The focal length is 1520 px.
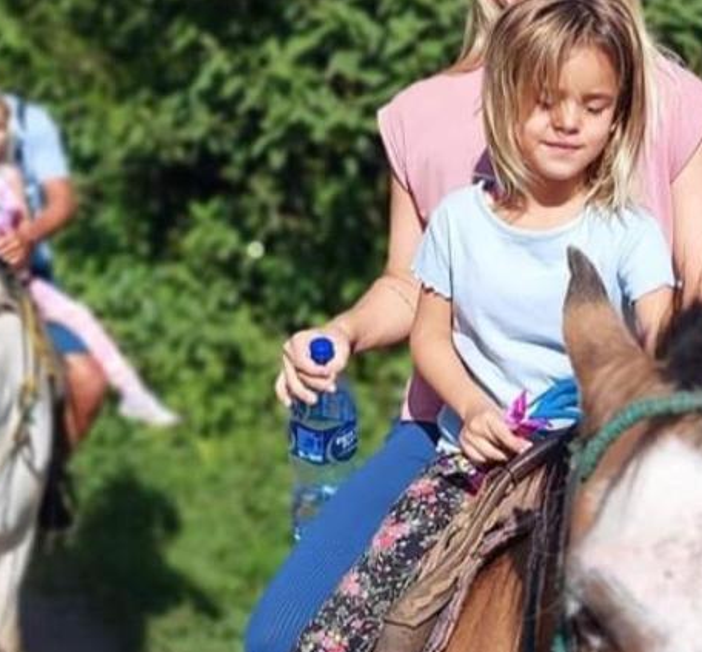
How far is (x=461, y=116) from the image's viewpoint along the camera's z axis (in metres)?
3.03

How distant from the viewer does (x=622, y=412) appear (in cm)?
181

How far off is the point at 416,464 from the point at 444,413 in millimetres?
140

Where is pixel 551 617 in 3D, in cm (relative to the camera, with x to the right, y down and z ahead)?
(27, 40, 211)

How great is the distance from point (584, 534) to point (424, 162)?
1424 millimetres

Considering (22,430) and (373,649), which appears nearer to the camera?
(373,649)

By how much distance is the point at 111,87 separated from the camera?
9.84m

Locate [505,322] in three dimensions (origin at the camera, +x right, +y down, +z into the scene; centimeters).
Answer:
(26, -1, 256)

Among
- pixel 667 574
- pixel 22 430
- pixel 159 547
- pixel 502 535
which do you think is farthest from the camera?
pixel 159 547

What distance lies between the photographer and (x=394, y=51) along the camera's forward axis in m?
7.63

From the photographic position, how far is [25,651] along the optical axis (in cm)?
669

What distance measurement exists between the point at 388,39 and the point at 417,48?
156 millimetres

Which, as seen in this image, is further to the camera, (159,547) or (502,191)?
(159,547)

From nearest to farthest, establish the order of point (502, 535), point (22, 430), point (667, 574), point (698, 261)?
point (667, 574)
point (502, 535)
point (698, 261)
point (22, 430)

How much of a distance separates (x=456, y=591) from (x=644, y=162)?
2.64ft

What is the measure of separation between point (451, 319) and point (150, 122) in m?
6.67

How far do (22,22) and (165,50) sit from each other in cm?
179

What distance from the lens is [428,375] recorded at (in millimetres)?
2668

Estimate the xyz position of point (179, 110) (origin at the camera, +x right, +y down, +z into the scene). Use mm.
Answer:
(-1015, -1275, 8881)

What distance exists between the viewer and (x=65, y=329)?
6184 millimetres

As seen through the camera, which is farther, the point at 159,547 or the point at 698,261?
the point at 159,547

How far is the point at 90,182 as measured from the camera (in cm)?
989

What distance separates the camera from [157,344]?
9.33 meters
